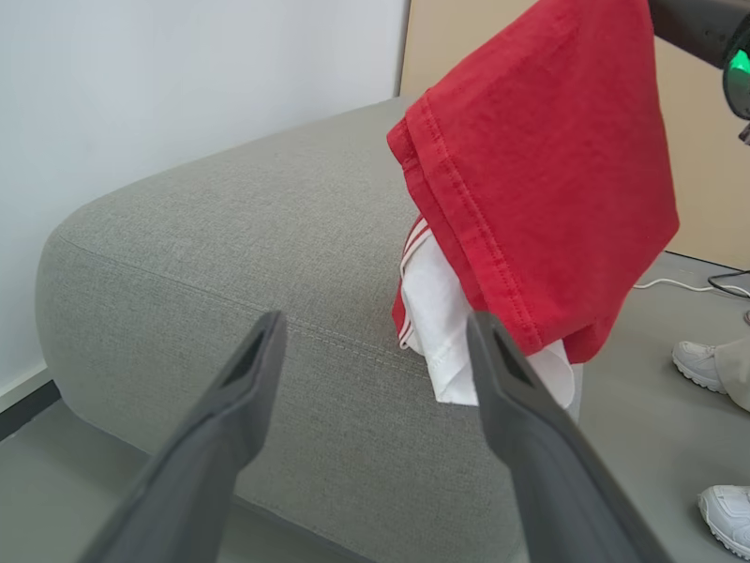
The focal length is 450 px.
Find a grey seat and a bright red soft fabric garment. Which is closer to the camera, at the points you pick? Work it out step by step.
Grey seat: pixel (264, 228), depth ≈ 44.5 cm
Bright red soft fabric garment: pixel (527, 142), depth ≈ 23.2 cm
Depths: 23.2 < 44.5
Closer: bright red soft fabric garment
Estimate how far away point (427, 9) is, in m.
1.277
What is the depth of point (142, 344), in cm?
41.6
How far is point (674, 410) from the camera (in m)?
0.841
